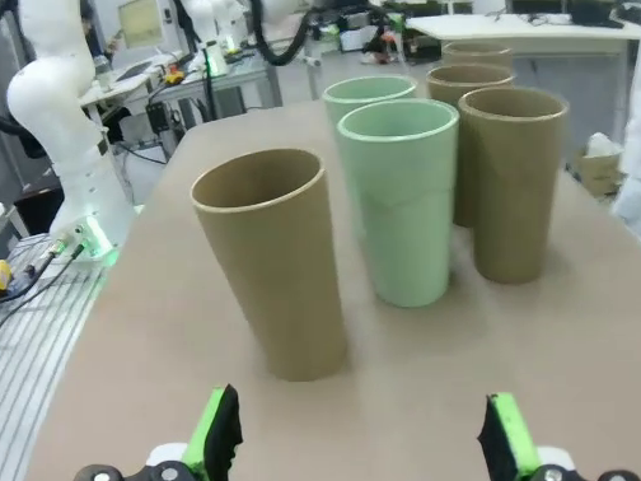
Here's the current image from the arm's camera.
What is the distance between the camera and the spot at column 34, row 169?

414.4 cm

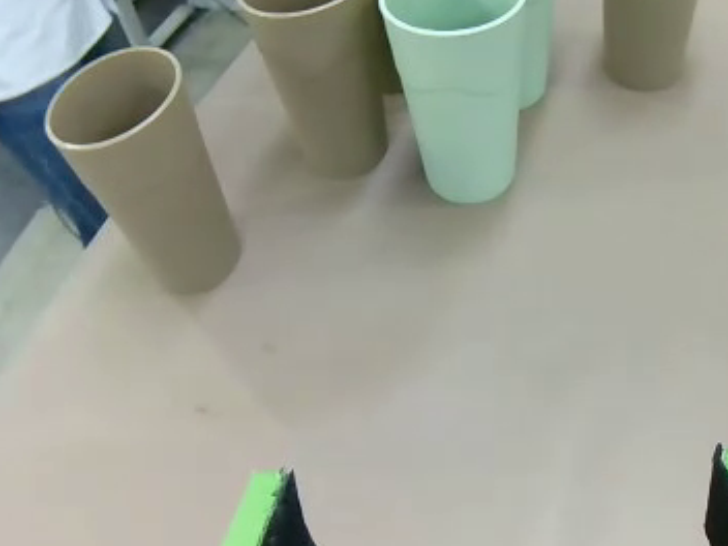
What is the distance between the camera and the spot at column 569, row 197?

52.0 cm

